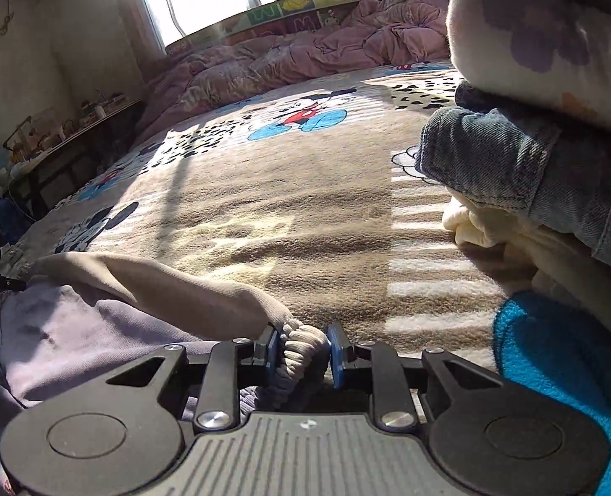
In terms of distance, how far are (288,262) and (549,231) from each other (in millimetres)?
165

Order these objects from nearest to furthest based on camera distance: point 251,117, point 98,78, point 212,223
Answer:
point 212,223 → point 251,117 → point 98,78

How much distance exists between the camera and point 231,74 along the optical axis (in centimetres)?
113.6

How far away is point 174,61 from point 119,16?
579mm

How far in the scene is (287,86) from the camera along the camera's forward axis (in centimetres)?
105.2

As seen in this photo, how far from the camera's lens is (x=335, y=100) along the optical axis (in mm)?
599

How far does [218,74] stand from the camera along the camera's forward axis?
1.14m

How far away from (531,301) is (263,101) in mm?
899

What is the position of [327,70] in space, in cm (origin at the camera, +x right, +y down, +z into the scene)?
(8.0, -65.8, 102.7)

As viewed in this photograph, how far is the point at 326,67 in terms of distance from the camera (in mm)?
1025

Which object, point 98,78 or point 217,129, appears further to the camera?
point 98,78

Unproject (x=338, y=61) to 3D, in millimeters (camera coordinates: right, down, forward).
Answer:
(122, -695, 1013)

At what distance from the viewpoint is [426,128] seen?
14.6 cm

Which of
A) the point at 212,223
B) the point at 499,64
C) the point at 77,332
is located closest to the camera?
the point at 499,64

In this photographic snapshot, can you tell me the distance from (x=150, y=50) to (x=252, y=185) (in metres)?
1.74

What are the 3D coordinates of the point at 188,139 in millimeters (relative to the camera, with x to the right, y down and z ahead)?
(-314, -293, 767)

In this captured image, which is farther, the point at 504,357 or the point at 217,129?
the point at 217,129

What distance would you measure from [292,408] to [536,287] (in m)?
0.14

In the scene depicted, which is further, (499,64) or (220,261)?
(220,261)

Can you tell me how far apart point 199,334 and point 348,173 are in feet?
0.68

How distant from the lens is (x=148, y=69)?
4.804ft

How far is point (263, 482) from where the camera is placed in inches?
1.57

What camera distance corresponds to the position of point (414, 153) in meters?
0.30
